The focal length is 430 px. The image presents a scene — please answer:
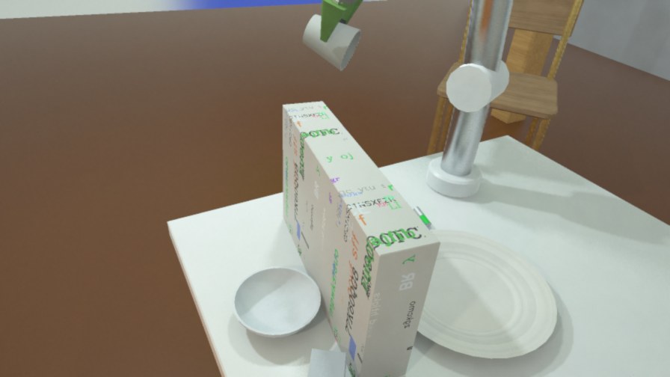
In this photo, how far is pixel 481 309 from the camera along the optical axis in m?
0.549

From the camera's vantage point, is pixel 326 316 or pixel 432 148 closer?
pixel 326 316

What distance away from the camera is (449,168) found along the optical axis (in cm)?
75.5

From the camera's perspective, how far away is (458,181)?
742 millimetres

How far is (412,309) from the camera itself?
0.403m

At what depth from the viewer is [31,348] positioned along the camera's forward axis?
114.7 cm

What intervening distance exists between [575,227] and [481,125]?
23.1 centimetres

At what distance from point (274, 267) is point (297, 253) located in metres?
0.068

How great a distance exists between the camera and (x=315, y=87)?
2815mm

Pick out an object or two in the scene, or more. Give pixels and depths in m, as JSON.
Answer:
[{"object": "bowl", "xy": [276, 301], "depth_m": 0.538}, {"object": "box", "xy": [355, 241], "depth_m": 0.391}, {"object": "plate", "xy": [485, 298], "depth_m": 0.564}, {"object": "cup", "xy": [333, 43], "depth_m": 0.793}]

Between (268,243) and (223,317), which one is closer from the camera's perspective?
(223,317)

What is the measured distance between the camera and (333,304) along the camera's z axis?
487 mm

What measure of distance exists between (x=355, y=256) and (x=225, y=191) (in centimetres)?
147.5

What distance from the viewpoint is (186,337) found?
3.949ft

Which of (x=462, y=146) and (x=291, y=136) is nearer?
(x=291, y=136)

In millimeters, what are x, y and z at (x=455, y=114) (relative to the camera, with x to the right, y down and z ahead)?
(200, -123, 709)

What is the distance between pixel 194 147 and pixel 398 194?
6.001 feet

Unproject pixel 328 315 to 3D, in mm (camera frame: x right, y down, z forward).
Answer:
(-8, 152, 515)
